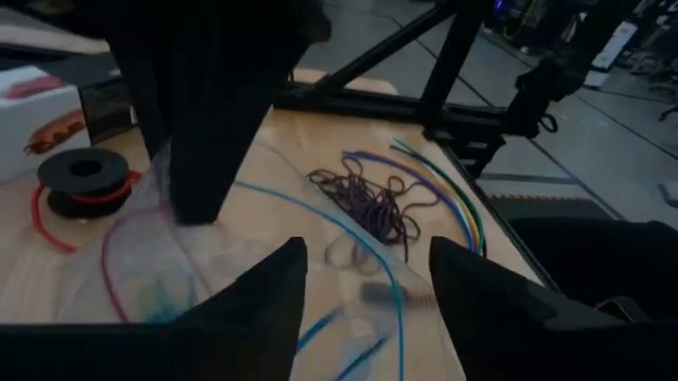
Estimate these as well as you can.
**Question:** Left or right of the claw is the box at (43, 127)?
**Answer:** left

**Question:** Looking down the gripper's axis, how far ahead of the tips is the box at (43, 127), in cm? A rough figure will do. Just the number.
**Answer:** 23

